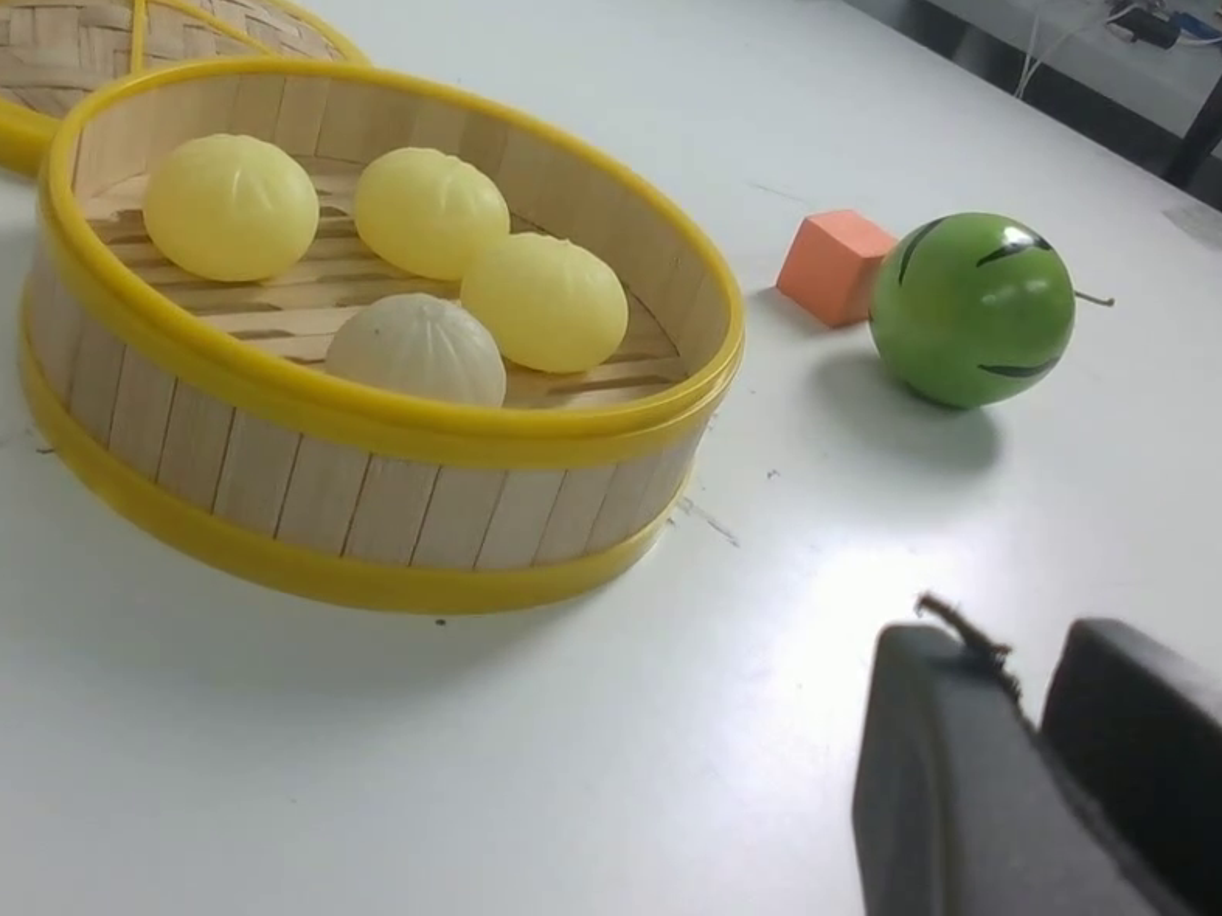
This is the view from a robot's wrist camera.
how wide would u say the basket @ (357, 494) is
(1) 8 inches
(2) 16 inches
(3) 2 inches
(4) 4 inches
(1)
